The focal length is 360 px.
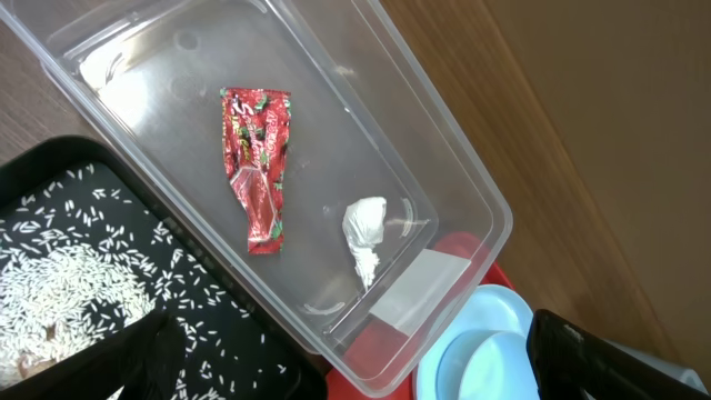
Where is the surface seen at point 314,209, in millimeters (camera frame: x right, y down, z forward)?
(-38, 8, 334)

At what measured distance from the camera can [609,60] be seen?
0.394 meters

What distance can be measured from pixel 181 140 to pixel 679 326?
2.481ft

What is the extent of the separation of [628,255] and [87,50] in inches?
27.76

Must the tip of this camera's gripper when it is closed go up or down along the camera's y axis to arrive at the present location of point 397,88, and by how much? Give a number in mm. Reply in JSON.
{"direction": "up", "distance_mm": 126}

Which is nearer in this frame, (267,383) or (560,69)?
(267,383)

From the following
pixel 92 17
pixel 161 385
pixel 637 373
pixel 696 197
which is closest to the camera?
pixel 637 373

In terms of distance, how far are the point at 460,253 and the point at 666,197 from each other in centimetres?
33.3

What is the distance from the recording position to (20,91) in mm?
245

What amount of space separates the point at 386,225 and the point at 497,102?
22.6 cm

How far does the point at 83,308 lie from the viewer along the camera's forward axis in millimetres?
249

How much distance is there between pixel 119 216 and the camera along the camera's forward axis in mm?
262

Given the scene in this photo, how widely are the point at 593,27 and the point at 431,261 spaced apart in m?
0.311

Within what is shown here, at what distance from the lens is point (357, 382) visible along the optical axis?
0.231 metres

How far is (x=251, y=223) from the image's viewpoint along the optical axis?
0.957 ft

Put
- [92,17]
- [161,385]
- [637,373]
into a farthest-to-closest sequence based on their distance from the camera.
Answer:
[92,17] → [161,385] → [637,373]

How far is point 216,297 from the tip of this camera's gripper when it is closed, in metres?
0.228

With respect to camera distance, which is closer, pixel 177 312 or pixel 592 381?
pixel 592 381

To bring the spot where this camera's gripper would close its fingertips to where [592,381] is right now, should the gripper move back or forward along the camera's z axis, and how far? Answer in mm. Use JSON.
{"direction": "back", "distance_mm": 26}

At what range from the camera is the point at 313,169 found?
336 millimetres

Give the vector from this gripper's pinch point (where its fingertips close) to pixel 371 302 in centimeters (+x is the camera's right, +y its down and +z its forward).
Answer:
(1.5, 6.2, 24.5)

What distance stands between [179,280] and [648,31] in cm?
49.0

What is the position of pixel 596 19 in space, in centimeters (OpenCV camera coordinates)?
(25.4, -19.2, 37.8)

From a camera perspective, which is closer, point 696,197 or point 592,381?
point 592,381

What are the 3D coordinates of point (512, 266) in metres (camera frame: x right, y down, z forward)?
(0.196, 0.081, 0.450)

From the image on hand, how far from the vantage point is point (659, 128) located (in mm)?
403

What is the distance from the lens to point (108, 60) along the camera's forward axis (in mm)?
267
